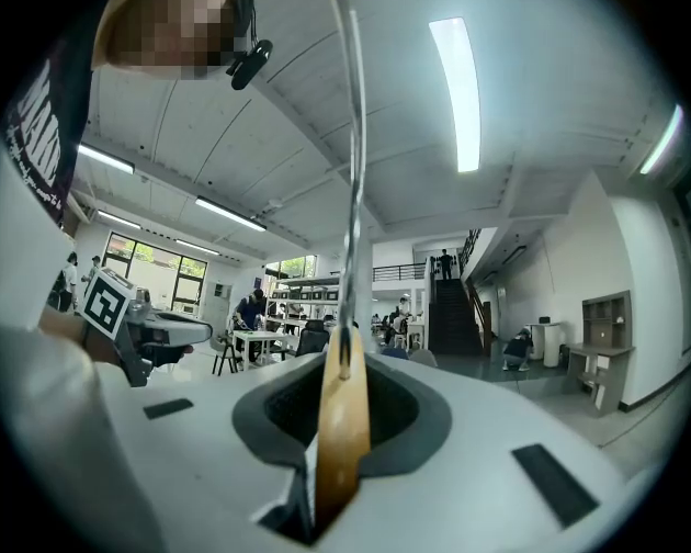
From the look of it, point [475, 193] is 178 centimeters from the camera.
Point [321, 139] sits 134 centimeters from the camera.
Point [321, 139] and point [208, 270] are 541 centimeters apart.
The depth of point [281, 195] is 221 centimeters.
